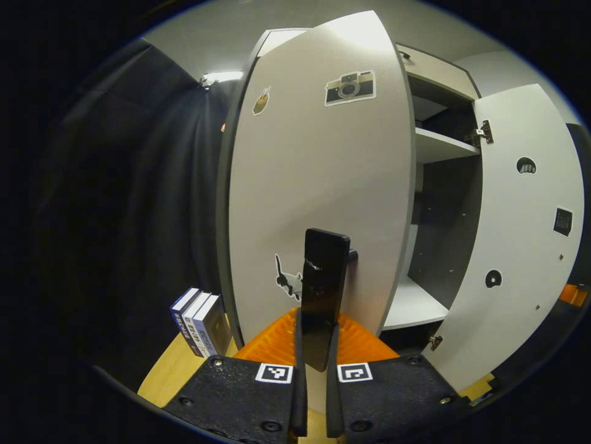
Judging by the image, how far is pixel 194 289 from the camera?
21.42 inches

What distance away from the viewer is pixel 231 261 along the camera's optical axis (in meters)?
0.290

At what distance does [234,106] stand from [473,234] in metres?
0.536

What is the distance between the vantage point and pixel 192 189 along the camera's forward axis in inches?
32.35

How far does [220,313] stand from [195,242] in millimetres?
430

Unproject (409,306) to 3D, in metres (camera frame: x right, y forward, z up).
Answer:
(0.291, 0.406, -0.250)

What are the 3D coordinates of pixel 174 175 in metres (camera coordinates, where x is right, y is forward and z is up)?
(-0.528, 0.716, 0.227)

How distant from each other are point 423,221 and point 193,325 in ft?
2.515

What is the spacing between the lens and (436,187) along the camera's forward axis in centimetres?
44.1

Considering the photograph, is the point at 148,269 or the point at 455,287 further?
the point at 148,269

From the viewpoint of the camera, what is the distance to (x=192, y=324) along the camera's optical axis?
16.80 inches

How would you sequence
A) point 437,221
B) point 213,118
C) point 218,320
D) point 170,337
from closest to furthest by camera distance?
point 437,221 < point 218,320 < point 170,337 < point 213,118

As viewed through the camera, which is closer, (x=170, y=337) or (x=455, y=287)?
(x=455, y=287)

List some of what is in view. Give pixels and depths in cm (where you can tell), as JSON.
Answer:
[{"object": "dark figure sticker", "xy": [287, 280]}, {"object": "small oval sticker", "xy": [261, 100], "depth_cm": 20.7}, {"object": "tabletop", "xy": [165, 369]}, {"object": "shoe cabinet", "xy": [440, 81]}]

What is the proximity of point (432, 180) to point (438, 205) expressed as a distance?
0.091 metres

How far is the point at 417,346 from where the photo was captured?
0.400m

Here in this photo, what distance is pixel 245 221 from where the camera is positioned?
0.242 metres

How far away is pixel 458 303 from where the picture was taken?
298mm
